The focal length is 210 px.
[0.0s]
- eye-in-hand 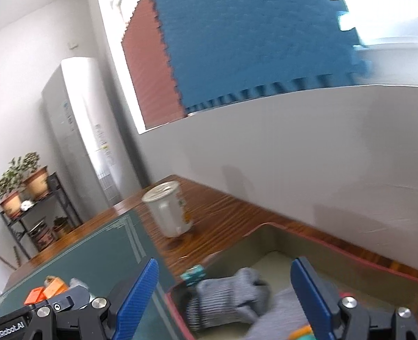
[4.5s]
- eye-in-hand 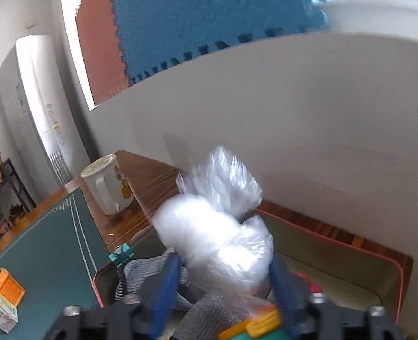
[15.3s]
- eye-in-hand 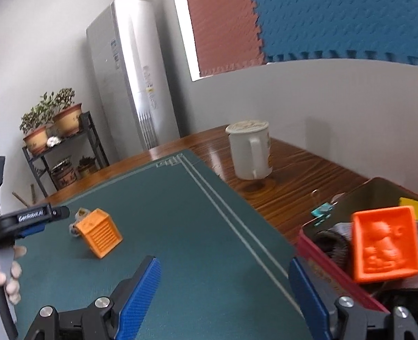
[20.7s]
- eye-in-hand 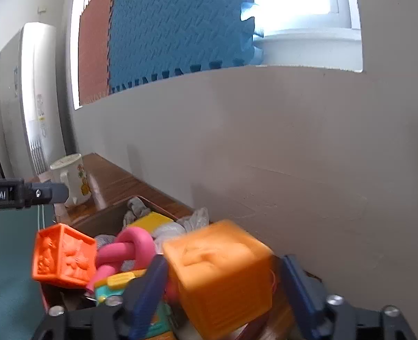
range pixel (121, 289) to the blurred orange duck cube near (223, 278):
7.1 cm.
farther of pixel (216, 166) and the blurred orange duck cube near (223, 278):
Pixel (216, 166).
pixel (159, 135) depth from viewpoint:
38.4 cm.
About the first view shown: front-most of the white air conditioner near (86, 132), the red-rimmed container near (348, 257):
The red-rimmed container.
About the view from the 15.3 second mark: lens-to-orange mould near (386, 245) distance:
10.3 cm.
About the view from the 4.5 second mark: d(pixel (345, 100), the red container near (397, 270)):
15.4 cm.
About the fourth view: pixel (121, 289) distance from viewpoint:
11.5 cm.
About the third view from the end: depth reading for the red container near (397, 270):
9.8 cm.
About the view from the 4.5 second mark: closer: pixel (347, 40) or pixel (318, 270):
Pixel (347, 40).
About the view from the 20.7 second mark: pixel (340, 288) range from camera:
17.9 cm.
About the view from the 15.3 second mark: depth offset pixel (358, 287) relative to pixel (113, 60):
-107.4 cm.
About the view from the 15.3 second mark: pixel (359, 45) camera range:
27.5 cm.
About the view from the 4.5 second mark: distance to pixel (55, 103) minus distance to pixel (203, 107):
77.6 cm.
